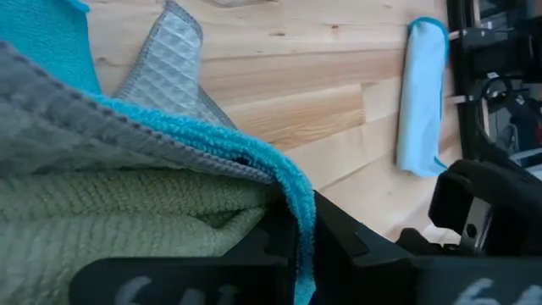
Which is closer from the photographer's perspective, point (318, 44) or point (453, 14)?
point (318, 44)

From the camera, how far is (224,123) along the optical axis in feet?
0.604

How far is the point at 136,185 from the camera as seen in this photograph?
0.082 m

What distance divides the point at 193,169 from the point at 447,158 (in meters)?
0.485

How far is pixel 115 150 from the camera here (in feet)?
0.241

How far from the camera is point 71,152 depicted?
0.071m

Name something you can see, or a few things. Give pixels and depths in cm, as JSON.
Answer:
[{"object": "green towel", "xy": [127, 211], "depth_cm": 8.1}, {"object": "blue towel", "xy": [291, 183], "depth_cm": 8.4}]

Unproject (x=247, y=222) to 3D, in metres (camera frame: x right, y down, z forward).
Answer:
(-0.008, 0.022, 0.089)

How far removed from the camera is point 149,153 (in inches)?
3.01

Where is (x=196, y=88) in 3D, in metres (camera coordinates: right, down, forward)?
(-0.046, -0.040, 0.164)

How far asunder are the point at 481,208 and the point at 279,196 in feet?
0.329

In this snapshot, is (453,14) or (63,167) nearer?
(63,167)

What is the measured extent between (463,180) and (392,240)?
0.228m

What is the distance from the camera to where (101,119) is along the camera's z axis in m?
0.066

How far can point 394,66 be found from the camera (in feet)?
1.116

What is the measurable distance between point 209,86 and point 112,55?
0.058m

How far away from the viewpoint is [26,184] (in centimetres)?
7.2

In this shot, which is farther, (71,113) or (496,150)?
(496,150)
